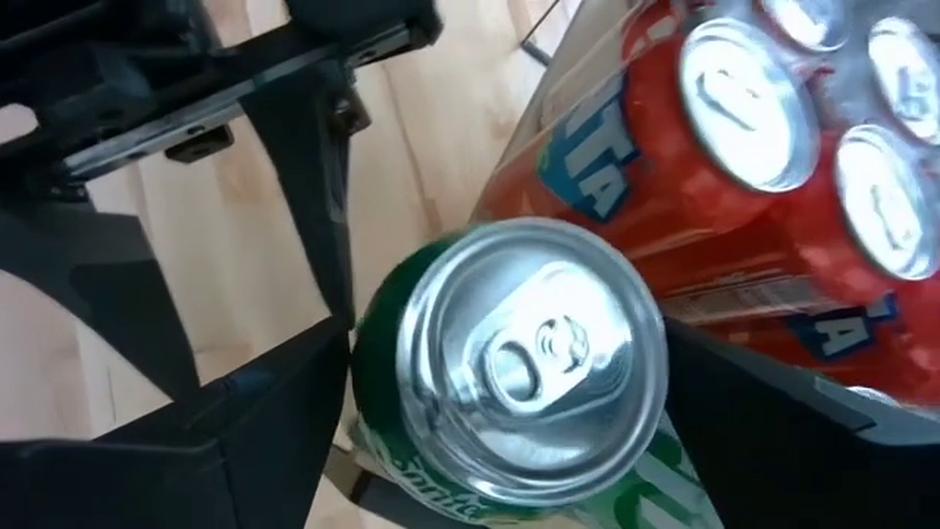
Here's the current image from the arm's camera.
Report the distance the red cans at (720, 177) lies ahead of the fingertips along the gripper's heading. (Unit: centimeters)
Approximately 3.5 cm.
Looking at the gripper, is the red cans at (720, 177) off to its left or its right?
Right for the red cans at (720, 177).
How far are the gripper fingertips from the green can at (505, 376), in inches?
roughly 0.9 in
